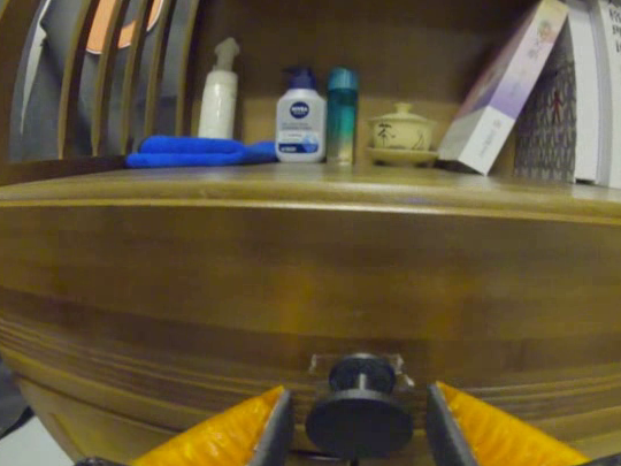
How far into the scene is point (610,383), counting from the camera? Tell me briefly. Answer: Looking through the camera, point (610,383) is about 125mm away.
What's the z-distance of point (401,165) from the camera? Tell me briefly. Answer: The camera is separated from point (401,165) by 394mm.
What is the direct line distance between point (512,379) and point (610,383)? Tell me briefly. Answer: Point (610,383) lies at a distance from point (512,379) of about 64mm.
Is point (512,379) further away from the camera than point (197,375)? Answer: Nope
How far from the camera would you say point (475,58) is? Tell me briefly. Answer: Seen from the camera, point (475,58) lies at a depth of 415mm.
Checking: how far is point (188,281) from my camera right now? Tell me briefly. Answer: Point (188,281) has a depth from the camera of 144mm.
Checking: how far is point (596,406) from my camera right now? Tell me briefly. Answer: The camera is separated from point (596,406) by 128mm.
